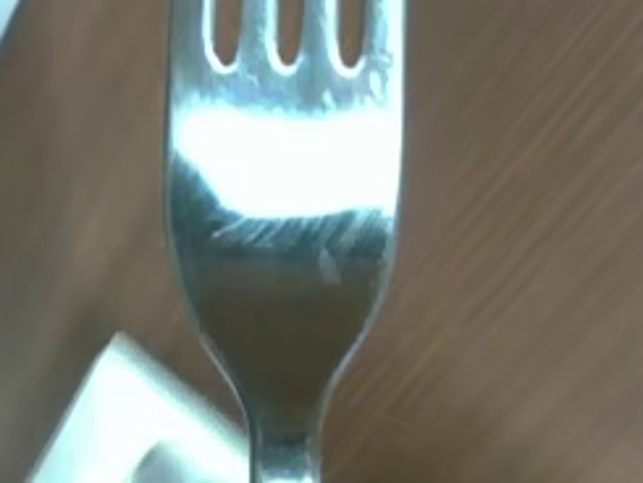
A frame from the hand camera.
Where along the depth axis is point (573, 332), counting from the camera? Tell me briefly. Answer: I'd say 310mm.
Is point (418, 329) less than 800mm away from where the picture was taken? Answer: yes
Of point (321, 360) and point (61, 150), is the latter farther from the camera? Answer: yes
